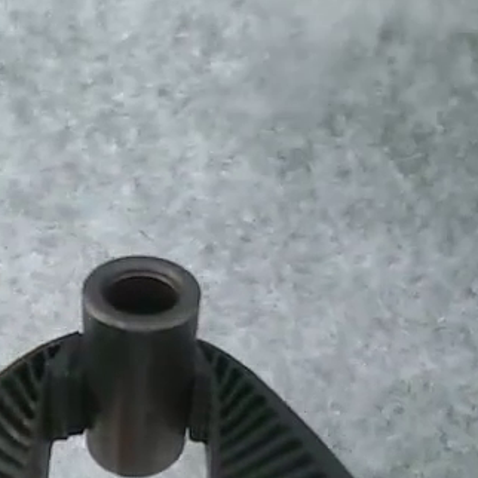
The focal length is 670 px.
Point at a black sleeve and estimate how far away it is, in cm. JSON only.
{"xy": [140, 365], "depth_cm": 11.1}
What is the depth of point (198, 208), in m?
0.218
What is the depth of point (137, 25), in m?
0.217
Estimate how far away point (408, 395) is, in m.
0.211
